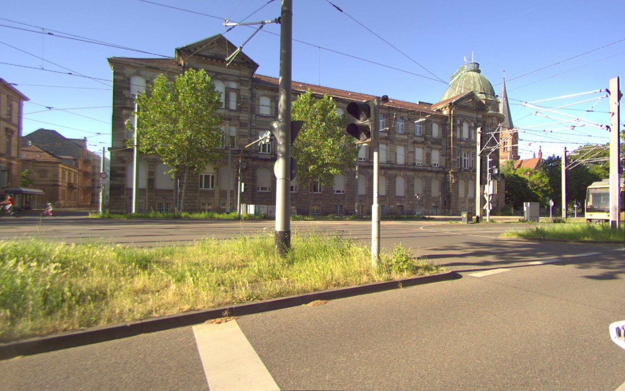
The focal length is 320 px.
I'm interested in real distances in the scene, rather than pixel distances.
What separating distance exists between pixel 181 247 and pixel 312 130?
2420 centimetres

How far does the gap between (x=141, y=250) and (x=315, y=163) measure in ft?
78.5

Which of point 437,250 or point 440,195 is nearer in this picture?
point 437,250

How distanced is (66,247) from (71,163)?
8536 cm

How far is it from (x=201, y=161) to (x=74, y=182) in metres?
61.5

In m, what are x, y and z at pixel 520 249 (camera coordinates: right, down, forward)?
(6.30, 1.52, 9.83)

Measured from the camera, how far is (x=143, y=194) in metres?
34.0

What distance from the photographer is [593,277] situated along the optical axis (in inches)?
254

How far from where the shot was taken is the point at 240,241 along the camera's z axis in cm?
720

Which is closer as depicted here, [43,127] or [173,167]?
[173,167]

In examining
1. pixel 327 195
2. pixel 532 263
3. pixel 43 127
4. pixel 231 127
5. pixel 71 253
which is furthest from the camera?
pixel 43 127

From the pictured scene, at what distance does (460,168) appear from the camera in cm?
5178

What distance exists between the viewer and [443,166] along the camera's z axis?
5182cm

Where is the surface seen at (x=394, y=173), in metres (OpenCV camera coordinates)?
(11.89, -3.51, 47.74)

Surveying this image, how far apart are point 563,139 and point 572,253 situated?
25.7 m

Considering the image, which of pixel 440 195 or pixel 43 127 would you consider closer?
pixel 440 195

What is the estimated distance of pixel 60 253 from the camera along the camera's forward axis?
17.7 ft

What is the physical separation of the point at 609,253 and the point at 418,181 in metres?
41.5

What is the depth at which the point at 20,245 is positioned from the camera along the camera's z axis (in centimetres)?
551

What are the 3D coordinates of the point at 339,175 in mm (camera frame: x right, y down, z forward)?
(3368, -2902, 44127)

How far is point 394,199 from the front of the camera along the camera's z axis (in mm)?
47754

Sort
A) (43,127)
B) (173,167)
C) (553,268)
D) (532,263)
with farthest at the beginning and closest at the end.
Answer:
(43,127)
(173,167)
(532,263)
(553,268)

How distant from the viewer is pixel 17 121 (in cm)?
4767
